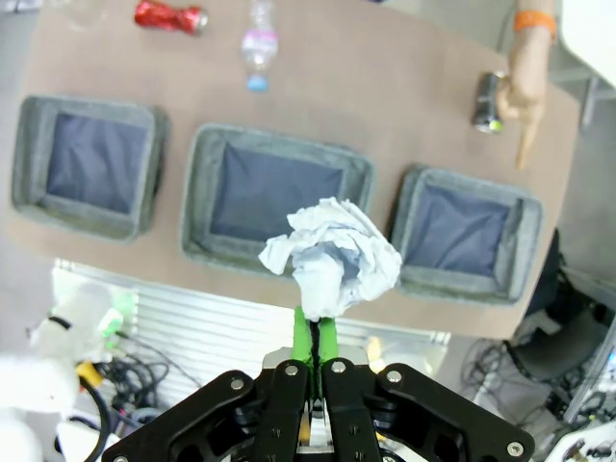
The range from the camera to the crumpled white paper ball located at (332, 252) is 14 cm.
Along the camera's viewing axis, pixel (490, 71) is 57 cm out.
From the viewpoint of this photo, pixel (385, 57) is 56 cm away.
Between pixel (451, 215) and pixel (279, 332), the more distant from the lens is pixel (279, 332).
